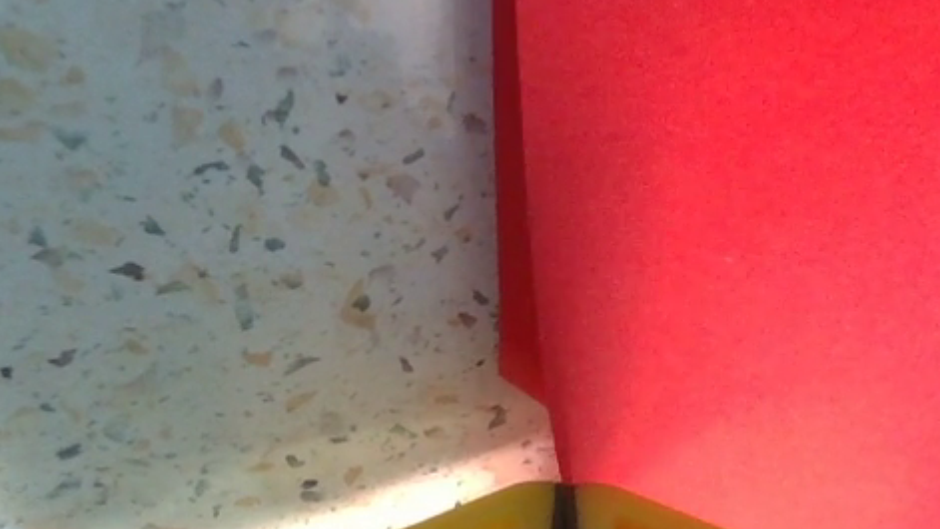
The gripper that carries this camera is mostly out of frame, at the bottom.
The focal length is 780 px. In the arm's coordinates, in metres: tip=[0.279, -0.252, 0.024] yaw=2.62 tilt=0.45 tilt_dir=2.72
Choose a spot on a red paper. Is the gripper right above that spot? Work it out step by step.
Red paper: pixel (801, 24)
Spot straight below the gripper: (520, 449)
Offset right in the picture ≈ 0.036 m
Offset up in the picture ≈ 0.054 m
Picture right, in the arm's axes = (cos(yaw), sin(yaw)) = (cos(2.62), sin(2.62)) = (-0.867, 0.498)
Picture up, in the arm's axes = (-sin(yaw), cos(yaw)) = (-0.498, -0.867)
Move = offset right · picture right + offset up · picture up = 0.036 · (-0.867, 0.498) + 0.054 · (-0.498, -0.867) = (-0.058, -0.029) m
Goal = tip + move = (0.279, -0.252) + (-0.058, -0.029) = (0.221, -0.281) m
Distance to move = √((-0.058)² + (-0.029)²) = 0.065 m
Lined up (within 0.02 m)? 0.065 ≥ 0.02, so no
